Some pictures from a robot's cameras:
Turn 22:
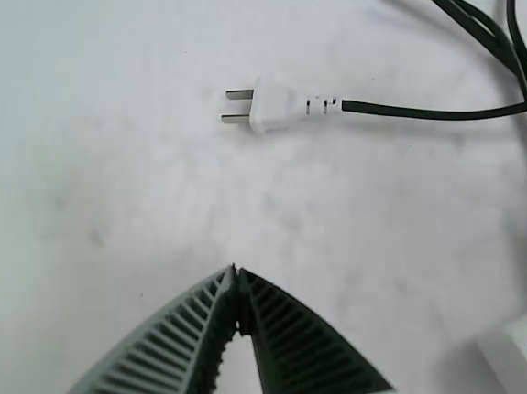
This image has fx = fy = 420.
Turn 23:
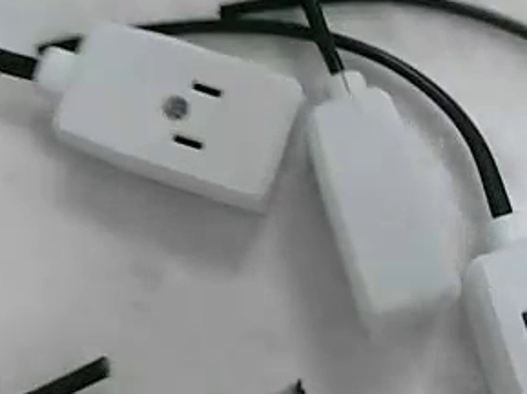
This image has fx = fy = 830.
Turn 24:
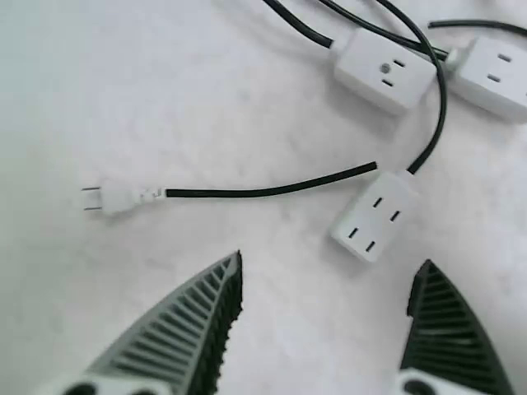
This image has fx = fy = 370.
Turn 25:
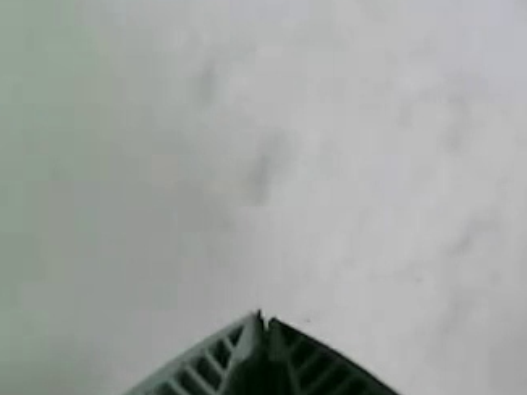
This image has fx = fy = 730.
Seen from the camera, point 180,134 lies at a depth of 16 cm.
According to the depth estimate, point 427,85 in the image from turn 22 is 16 cm from the camera.
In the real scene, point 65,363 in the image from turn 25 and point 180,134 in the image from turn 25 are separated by 5 cm, point to point.
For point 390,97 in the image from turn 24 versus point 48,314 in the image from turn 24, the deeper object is point 48,314 in the image from turn 24.
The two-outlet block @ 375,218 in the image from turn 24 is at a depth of 21 cm.
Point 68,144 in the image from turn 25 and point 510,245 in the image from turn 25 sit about 10 cm from each other.
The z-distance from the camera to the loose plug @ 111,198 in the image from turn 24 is 22 cm.
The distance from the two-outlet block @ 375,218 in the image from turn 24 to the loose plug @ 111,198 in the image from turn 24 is 15 cm.
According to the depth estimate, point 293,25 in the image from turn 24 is 20 cm from the camera.
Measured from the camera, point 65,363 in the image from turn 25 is 16 cm away.
